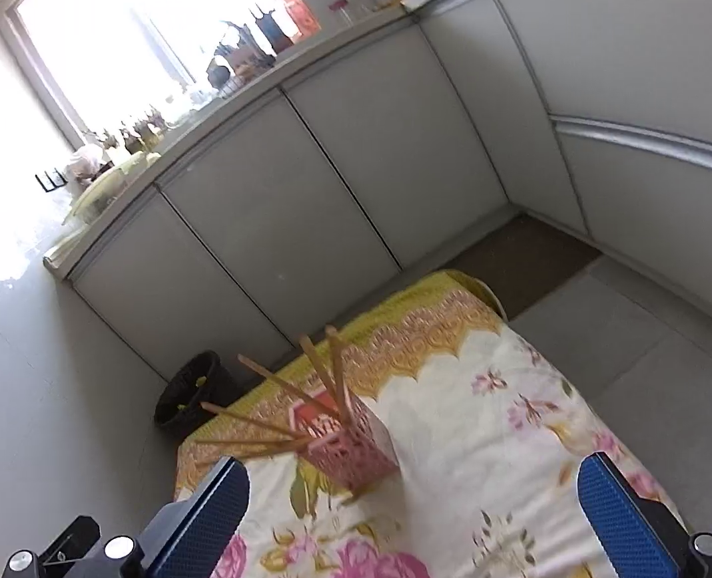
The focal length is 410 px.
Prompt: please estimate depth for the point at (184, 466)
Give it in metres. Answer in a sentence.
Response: From the lens, the point at (184, 466) is about 0.665 m away.

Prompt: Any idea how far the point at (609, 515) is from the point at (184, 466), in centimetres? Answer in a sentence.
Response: Between the point at (609, 515) and the point at (184, 466), the distance is 75.4 cm.

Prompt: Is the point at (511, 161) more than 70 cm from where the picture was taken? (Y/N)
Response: Y

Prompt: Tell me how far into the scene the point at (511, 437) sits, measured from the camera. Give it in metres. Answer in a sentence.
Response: The point at (511, 437) lies at roughly 0.377 m from the camera.

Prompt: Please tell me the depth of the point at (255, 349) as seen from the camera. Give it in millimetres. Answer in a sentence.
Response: The camera is separated from the point at (255, 349) by 1240 mm.

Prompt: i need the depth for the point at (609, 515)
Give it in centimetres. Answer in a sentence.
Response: The point at (609, 515) sits 7.5 cm from the camera.

